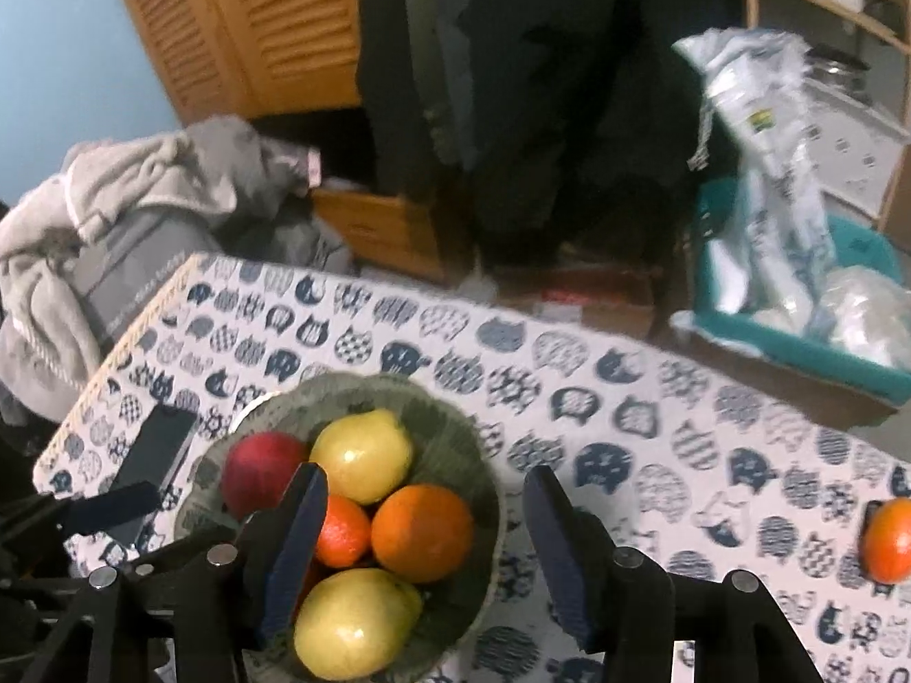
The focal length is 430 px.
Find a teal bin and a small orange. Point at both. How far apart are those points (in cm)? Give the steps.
Teal bin: at (710, 210), depth: about 41.4 cm
Small orange: at (424, 526), depth: about 23.2 cm
Difference in the image plane: about 45.9 cm
Depth difference = 41.4 - 23.2 = 18.2 cm
Straight-line distance = sqrt(difference in the image plane^2 + depth difference^2) = sqrt(45.9^2 + 18.2^2) = 49.4 cm
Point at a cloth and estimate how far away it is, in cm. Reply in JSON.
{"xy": [699, 471], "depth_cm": 24.7}
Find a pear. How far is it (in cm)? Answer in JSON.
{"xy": [355, 620], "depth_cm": 19.5}
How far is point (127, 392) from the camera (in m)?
0.421
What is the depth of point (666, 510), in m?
0.234
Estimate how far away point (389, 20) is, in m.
0.400
